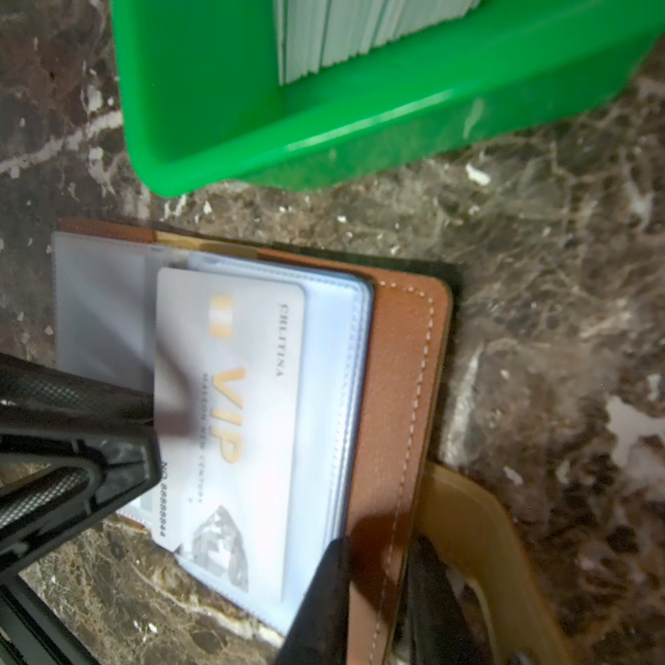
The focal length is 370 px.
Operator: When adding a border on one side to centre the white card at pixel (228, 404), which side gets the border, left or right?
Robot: left
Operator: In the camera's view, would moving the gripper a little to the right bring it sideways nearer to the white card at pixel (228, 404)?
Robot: no
